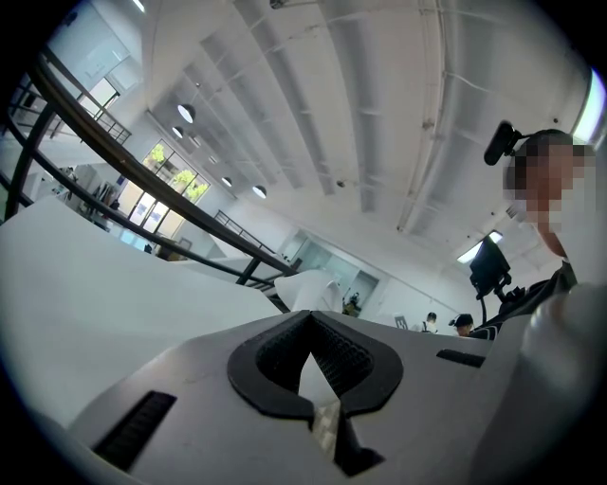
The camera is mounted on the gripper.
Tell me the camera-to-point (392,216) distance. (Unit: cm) 415 cm
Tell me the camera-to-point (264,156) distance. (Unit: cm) 524 cm
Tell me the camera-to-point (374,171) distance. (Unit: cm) 329 cm
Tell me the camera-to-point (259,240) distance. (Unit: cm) 612 cm
